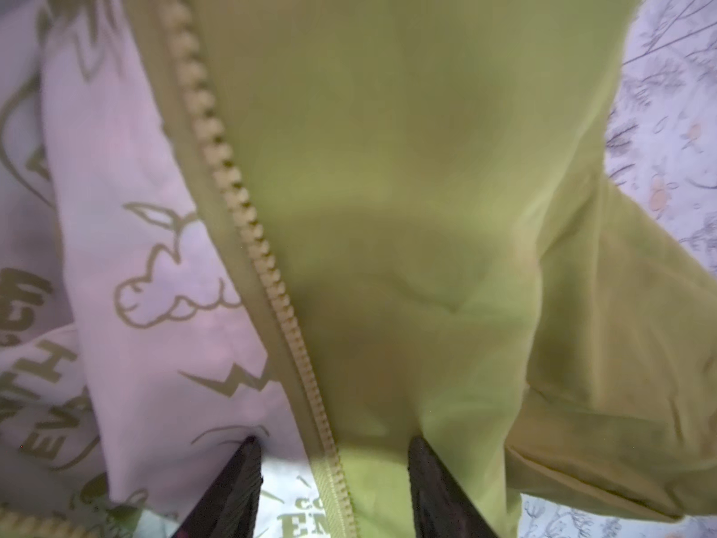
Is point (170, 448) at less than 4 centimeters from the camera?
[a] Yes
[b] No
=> [b] No
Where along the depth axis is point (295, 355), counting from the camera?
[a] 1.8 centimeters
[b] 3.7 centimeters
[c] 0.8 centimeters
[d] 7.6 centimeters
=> [d] 7.6 centimeters
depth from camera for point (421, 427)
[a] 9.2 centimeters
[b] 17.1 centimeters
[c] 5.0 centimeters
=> [a] 9.2 centimeters
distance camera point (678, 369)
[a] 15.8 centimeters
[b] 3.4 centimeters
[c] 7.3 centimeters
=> [a] 15.8 centimeters
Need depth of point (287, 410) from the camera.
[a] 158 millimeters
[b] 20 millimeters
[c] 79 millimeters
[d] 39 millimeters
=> [c] 79 millimeters
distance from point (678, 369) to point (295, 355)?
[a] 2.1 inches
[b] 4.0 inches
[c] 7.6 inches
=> [c] 7.6 inches
